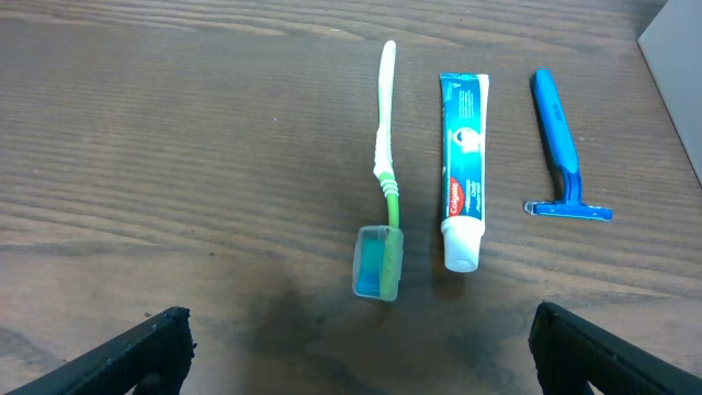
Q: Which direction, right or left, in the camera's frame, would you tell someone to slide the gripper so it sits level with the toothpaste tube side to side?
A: Right.
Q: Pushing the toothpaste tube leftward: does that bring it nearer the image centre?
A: Yes.
